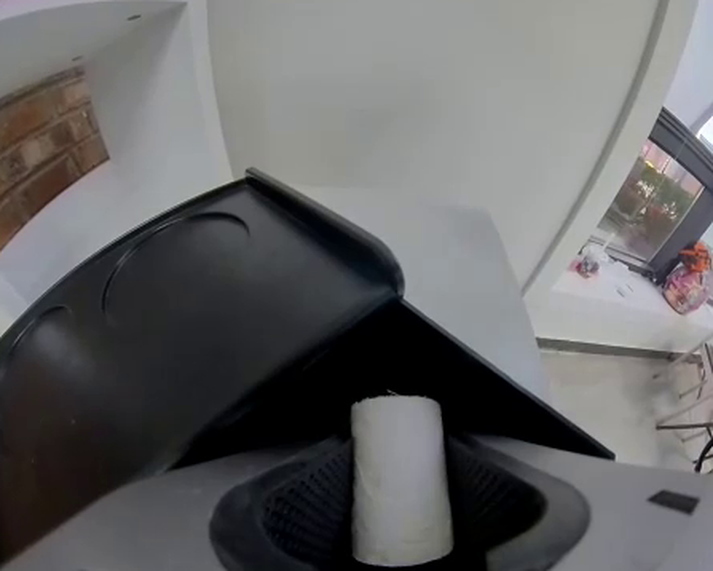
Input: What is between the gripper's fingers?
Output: A white cylindrical object
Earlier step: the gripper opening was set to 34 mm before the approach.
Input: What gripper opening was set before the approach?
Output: 34 mm
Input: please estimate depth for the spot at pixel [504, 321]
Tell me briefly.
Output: Estimated at 0.165 m.
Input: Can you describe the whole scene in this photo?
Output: A gripper at the bottom of the view has a white cylindrical object between its black fingers, close to a glossy black tray-like object on a pale surface. Behind them is a plain light wall, with a patch of brick on the left. On the right, there is a window with a ledge holding a few colorful items.
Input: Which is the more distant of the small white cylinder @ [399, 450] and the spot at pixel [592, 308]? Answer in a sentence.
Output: The spot at pixel [592, 308] is further away.
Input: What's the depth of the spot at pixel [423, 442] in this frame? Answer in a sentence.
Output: I'd estimate 0.078 m.
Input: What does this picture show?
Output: It shows a close-up view from a gripper beside a black tray-like object in a bright room with pale walls.
